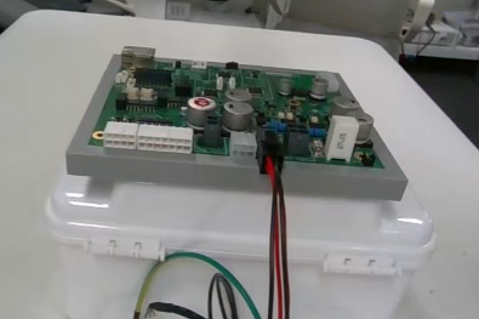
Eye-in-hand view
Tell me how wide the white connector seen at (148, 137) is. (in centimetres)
1.5 centimetres

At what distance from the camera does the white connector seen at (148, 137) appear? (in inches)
10.8 inches

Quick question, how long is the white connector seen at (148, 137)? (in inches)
1.2 inches

